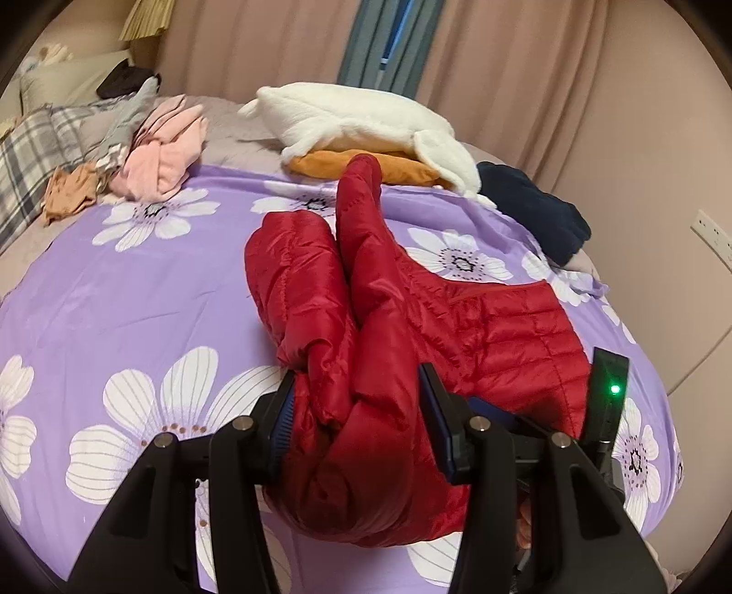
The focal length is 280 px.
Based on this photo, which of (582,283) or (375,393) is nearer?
(375,393)

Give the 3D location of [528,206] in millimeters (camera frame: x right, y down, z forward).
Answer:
(349, -198, 513)

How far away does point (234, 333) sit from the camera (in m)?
0.248

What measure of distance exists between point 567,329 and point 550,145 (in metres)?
1.367

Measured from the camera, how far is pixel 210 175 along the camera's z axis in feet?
1.508

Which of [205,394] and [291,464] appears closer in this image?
[291,464]

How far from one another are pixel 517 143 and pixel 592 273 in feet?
2.863

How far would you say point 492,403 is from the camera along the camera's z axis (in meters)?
0.208

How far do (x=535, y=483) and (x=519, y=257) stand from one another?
55.4 cm

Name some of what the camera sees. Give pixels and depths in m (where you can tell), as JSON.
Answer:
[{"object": "plaid pillow", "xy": [32, 151]}, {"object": "white fleece", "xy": [361, 119], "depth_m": 0.443}, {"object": "pink garment", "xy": [165, 151], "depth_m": 0.372}, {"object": "bed", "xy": [114, 292]}]

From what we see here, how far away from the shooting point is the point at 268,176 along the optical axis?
46.6cm

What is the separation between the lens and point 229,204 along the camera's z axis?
42.6 cm

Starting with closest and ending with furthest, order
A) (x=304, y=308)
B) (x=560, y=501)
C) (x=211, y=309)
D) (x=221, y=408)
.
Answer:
(x=560, y=501)
(x=304, y=308)
(x=221, y=408)
(x=211, y=309)

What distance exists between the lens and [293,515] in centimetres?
7.5

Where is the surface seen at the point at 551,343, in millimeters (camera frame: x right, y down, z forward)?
(194, 47, 248)

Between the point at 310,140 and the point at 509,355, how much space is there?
0.433m

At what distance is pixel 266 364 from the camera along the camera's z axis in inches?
9.21

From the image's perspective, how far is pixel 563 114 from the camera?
0.939 meters
